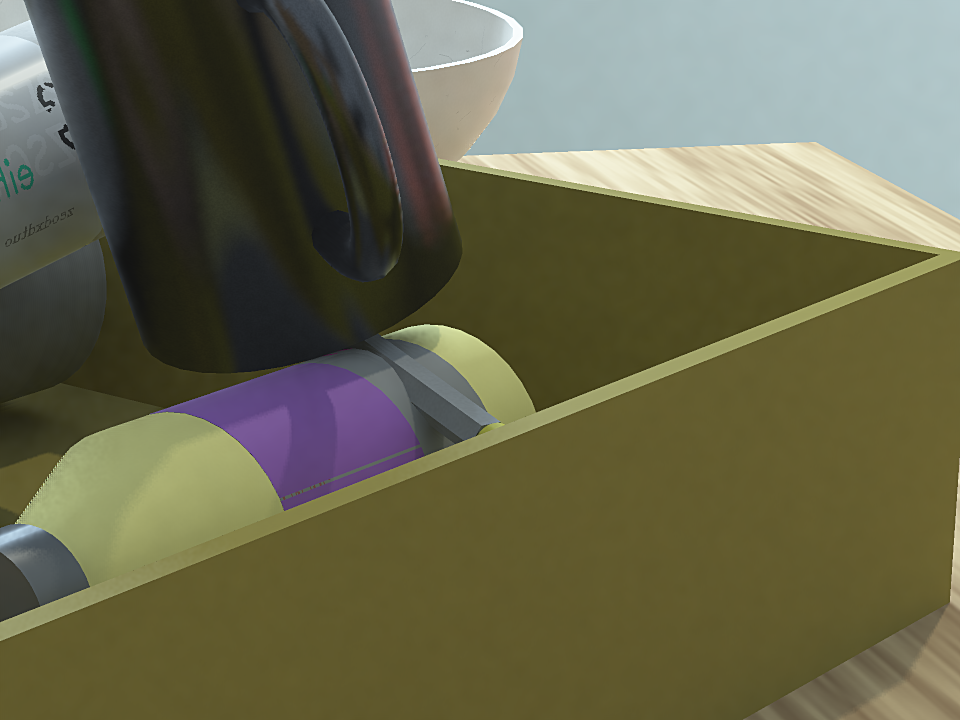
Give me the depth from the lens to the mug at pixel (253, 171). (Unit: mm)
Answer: 658
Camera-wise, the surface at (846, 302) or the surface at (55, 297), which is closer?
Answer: surface at (846, 302)
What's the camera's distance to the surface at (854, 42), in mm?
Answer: 3957
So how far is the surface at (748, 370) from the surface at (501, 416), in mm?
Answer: 79
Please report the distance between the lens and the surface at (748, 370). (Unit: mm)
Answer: 622
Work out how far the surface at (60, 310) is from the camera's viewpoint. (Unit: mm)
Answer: 782
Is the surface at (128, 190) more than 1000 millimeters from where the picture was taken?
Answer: No
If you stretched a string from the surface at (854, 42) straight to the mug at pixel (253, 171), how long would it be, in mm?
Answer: 3350
